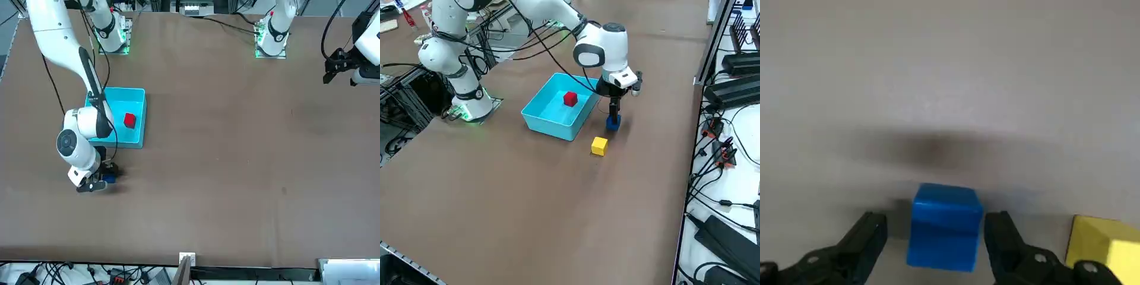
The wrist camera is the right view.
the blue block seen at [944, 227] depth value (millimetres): 158
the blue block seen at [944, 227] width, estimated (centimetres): 4.7
